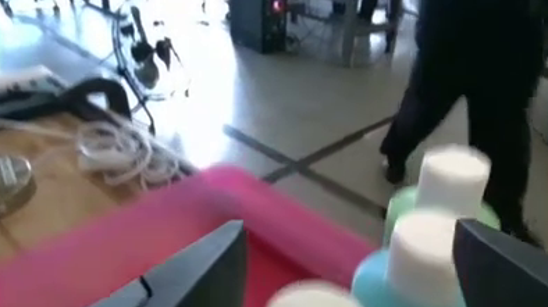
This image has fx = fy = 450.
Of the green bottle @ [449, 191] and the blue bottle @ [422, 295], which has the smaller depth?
The blue bottle
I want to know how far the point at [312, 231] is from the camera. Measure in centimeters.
33.2 centimeters
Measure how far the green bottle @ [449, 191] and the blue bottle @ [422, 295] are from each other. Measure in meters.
0.050 meters
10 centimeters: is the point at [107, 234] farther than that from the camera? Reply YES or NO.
YES
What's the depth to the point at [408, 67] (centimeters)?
336.4 centimeters
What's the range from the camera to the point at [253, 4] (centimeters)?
345.2 centimeters
